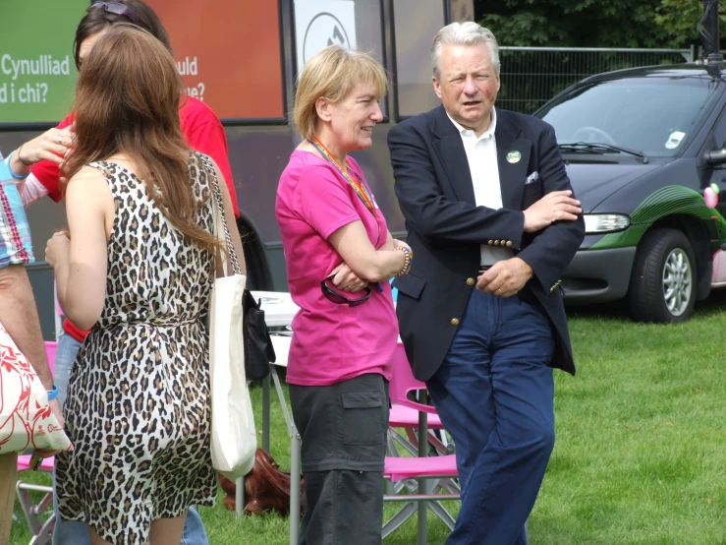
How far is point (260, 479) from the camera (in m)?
8.336
